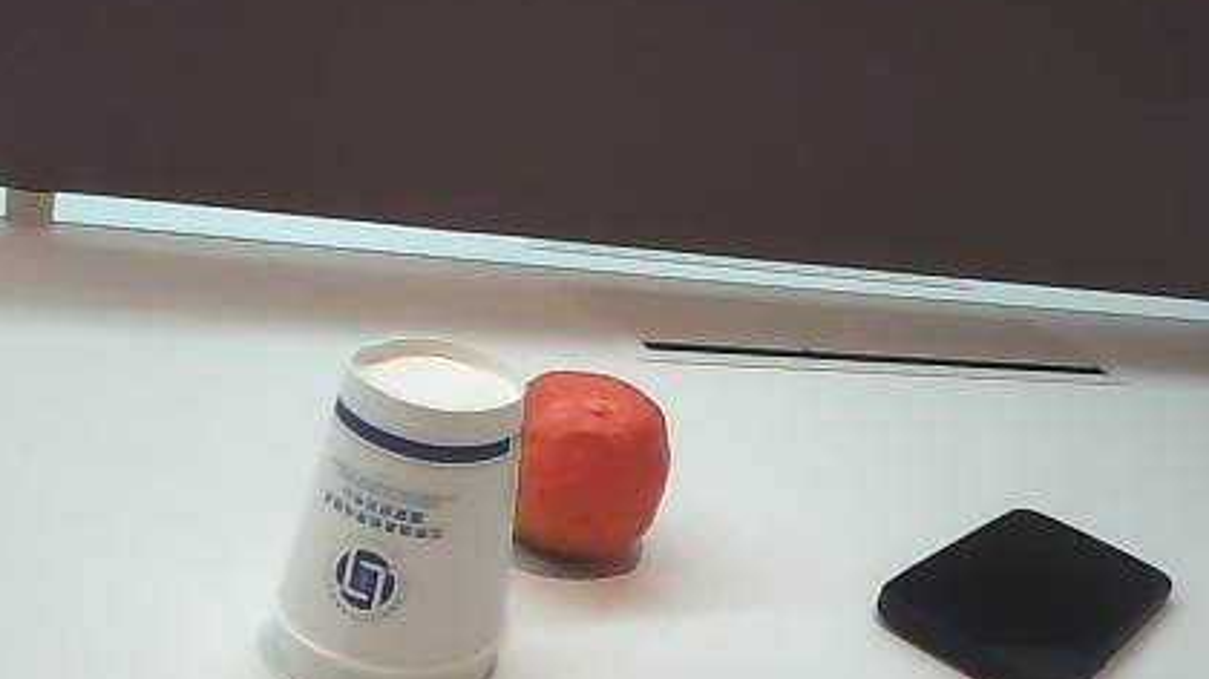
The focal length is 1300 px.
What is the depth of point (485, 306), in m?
0.754
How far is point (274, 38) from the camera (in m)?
0.708
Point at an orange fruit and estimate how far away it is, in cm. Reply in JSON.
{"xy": [594, 433], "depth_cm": 47.5}
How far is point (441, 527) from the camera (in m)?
0.378
